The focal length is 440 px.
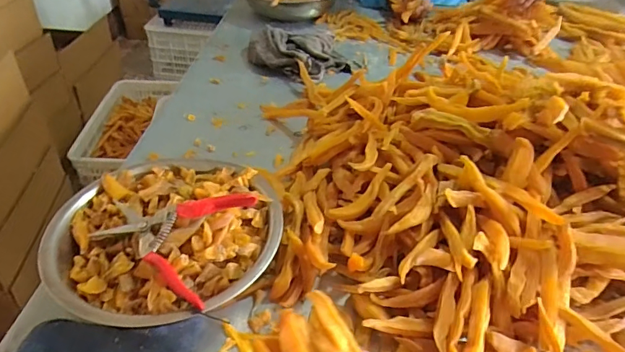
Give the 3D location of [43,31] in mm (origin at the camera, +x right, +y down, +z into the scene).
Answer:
(-970, -520, 1582)

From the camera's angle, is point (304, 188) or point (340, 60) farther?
point (340, 60)

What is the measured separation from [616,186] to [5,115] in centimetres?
121.4

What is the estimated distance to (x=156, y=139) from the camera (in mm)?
756

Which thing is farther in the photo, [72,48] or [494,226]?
[72,48]

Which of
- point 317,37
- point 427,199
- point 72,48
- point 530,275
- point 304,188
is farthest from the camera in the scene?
point 72,48

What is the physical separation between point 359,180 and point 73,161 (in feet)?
4.04

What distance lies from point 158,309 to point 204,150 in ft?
1.16

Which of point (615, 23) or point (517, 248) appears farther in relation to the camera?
point (615, 23)

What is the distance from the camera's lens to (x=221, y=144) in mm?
760

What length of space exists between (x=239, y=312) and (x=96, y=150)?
4.504 feet

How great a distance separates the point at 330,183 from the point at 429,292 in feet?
0.74

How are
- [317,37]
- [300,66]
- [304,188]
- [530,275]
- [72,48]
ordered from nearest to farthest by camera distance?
[530,275]
[304,188]
[300,66]
[317,37]
[72,48]

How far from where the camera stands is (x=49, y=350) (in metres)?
0.42

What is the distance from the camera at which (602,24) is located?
1.10m

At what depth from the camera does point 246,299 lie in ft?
1.74

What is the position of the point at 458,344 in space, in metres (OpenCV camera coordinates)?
(0.152, 0.175, 0.458)

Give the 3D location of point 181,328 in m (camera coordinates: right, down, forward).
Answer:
(-0.138, 0.159, 0.461)

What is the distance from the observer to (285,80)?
916mm

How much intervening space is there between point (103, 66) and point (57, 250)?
1.87 meters

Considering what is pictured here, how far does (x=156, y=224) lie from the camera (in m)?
0.49

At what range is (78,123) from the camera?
1.77 metres

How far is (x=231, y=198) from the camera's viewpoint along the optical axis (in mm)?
497
